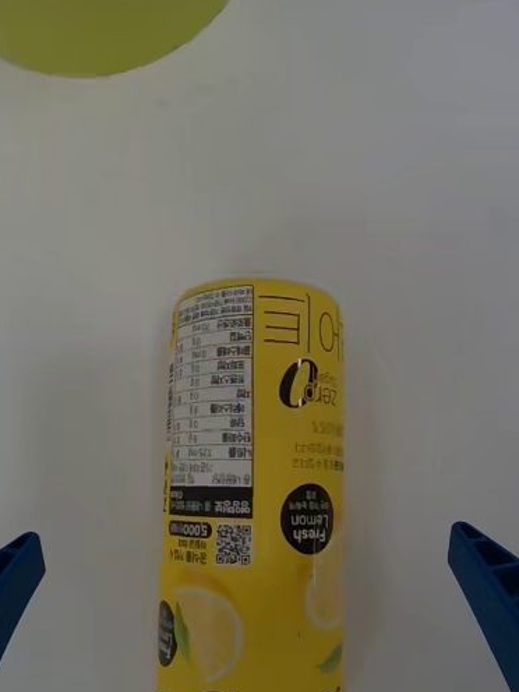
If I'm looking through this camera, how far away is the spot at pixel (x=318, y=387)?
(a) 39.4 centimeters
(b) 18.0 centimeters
b
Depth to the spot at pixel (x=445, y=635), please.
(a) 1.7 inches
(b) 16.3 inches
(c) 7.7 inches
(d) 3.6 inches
c
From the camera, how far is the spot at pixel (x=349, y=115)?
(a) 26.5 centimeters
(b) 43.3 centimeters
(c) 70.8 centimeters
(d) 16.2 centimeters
a
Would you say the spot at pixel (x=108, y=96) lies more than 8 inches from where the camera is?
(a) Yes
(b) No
a
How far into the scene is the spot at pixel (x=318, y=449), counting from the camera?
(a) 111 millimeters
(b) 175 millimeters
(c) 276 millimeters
b
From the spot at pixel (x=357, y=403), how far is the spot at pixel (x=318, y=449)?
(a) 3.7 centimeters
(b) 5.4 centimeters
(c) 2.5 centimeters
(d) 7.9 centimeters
b
